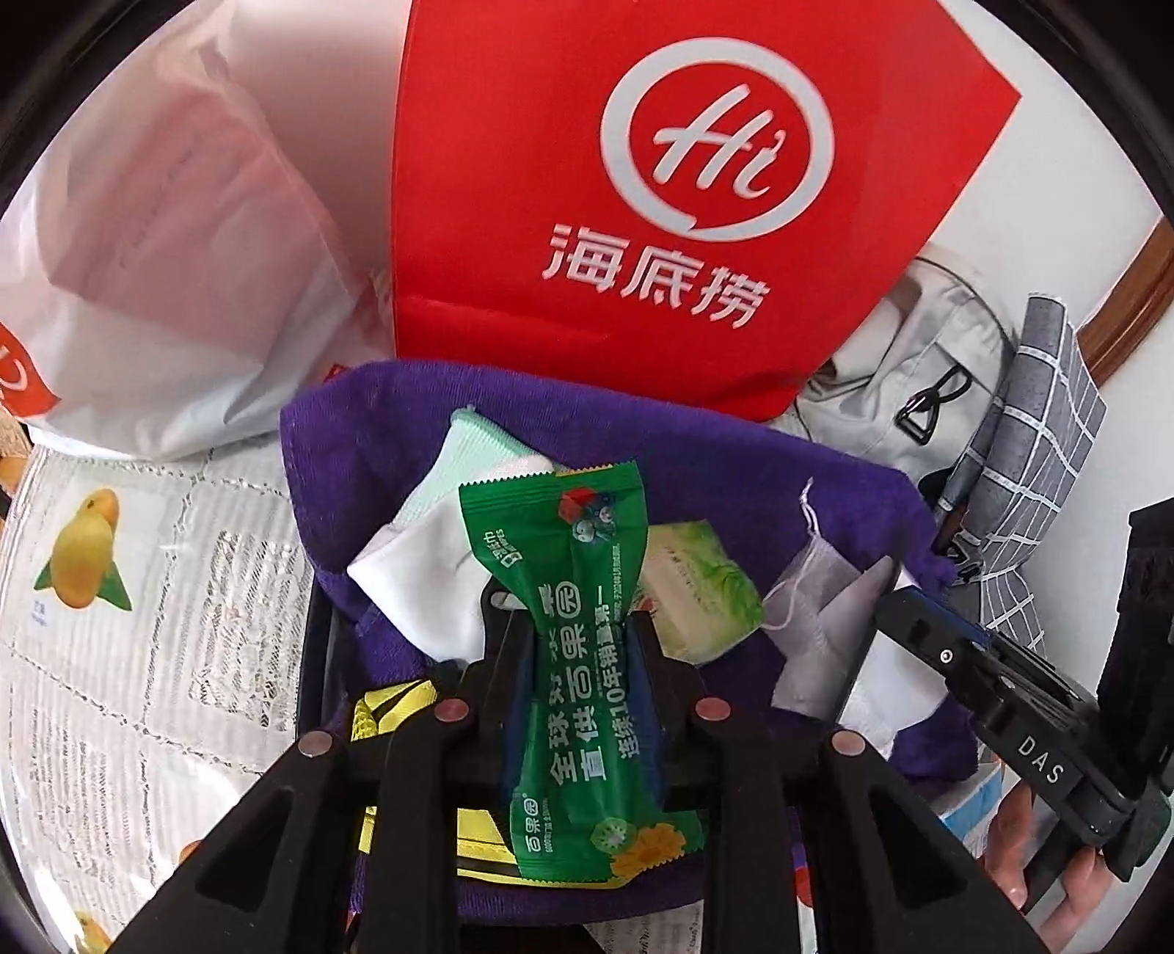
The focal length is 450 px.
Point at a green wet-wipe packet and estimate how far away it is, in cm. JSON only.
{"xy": [580, 661], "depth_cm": 11.1}
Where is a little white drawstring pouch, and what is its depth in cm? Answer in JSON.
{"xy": [808, 580], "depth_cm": 21.1}
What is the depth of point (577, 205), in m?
0.138
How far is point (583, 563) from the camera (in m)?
0.122
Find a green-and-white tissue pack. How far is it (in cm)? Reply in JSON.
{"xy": [698, 580], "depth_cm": 16.4}
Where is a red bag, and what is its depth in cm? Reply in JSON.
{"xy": [661, 184], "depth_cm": 12.9}
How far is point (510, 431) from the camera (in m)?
0.191
